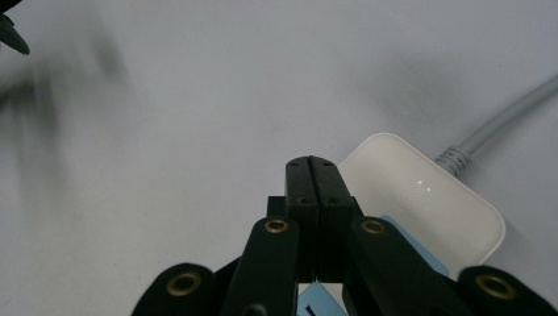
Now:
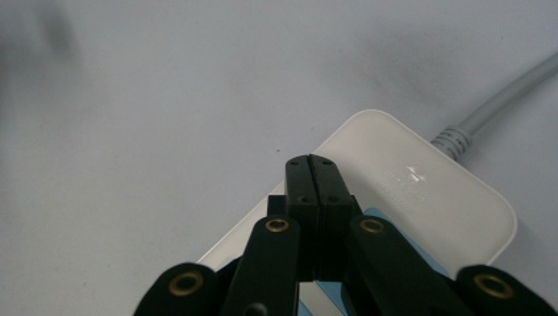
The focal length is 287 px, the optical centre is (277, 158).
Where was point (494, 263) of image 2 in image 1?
[490, 265]
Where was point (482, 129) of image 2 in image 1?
[482, 148]
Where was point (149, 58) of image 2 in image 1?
[188, 82]
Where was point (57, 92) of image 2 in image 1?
[109, 111]
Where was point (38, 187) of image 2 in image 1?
[96, 194]
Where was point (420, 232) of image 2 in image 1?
[424, 236]
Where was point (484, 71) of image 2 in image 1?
[485, 97]
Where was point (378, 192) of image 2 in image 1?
[389, 203]
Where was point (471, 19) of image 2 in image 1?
[474, 49]
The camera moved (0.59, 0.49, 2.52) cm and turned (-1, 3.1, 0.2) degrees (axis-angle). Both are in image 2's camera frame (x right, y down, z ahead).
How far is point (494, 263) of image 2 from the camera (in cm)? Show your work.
In image 1: (490, 265)
Lens distortion: small
Corrected for the turn = (490, 265) rotated by (1, -3.1, -0.2) degrees = (466, 255)
Disparity in x = 466 - 494 = -28 px
Pixels from centre = 466 - 277 = 189 px
Depth = (focal length × move right - pixels from centre × move ahead) / disparity = (287 × 0.59 - 189 × 2.52) / (-28) = (169.33 - 476.28) / (-28) = -306.95 / (-28) = 11.0 cm
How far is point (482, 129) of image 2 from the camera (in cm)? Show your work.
In image 1: (482, 148)
Lens distortion: small
Corrected for the turn = (482, 148) rotated by (1, -3.1, -0.2) degrees = (460, 143)
Disparity in x = 460 - 482 = -22 px
Pixels from centre = 460 - 277 = 183 px
Depth = (focal length × move right - pixels from centre × move ahead) / disparity = (287 × 0.59 - 183 × 2.52) / (-22) = (169.33 - 461.16) / (-22) = -291.83 / (-22) = 13.3 cm
